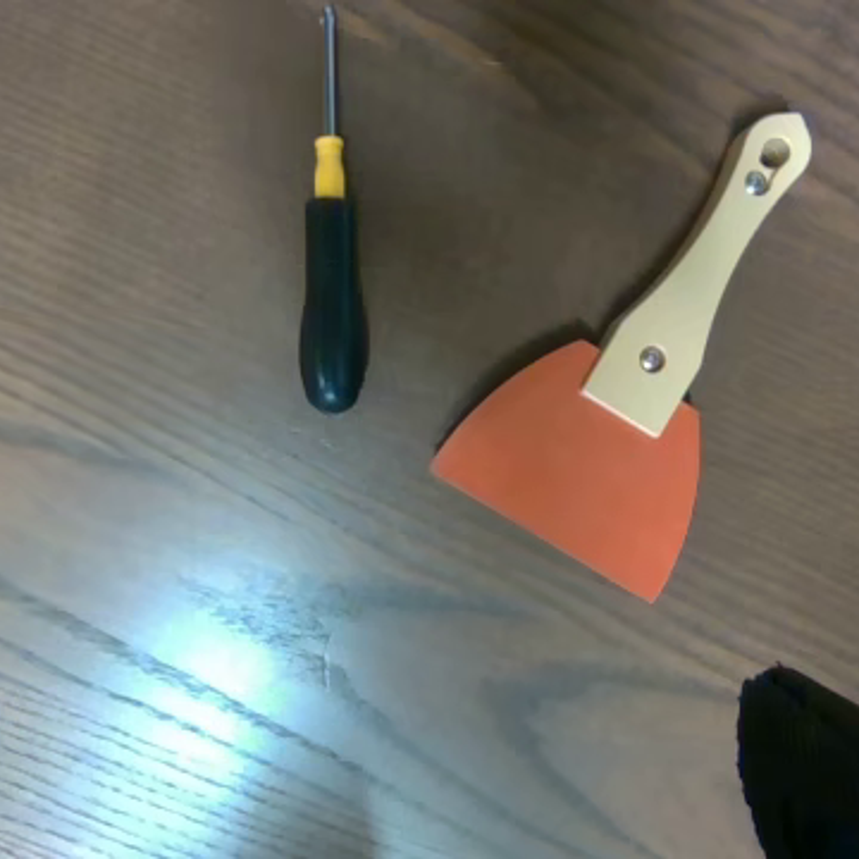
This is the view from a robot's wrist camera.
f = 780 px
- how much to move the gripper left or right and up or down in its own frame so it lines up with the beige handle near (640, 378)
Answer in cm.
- Aligning the claw with the beige handle near (640, 378) in the end effector's frame takes 9.9 centimetres to the right and 3.4 centimetres down.
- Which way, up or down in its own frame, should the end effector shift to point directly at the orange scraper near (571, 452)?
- To aim directly at the orange scraper near (571, 452), the end effector must shift, in its own frame, down.
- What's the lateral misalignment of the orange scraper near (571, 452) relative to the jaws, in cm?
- Looks like 7.4 centimetres to the right.
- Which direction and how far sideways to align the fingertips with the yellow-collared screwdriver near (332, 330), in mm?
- 12 millimetres to the left to line up with the yellow-collared screwdriver near (332, 330).
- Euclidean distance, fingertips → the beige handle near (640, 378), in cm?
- Approximately 21.7 centimetres.
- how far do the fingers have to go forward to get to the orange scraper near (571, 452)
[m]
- I'd say 0.180 metres.
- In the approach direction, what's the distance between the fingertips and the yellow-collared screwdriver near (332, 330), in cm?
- Approx. 19.1 centimetres.
